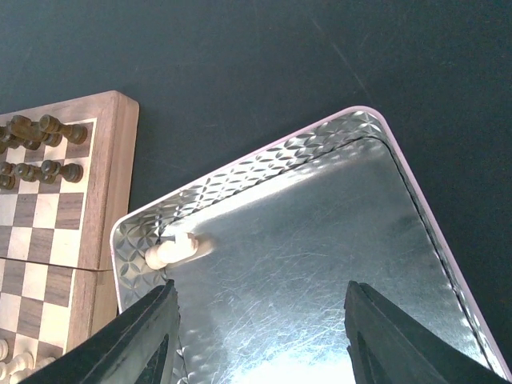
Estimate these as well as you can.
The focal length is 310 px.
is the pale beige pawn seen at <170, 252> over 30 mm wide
no
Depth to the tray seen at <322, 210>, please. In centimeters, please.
18.6
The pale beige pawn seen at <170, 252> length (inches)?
1.5
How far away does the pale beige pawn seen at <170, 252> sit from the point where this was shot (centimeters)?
20.7
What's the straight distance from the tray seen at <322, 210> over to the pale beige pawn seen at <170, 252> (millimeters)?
103
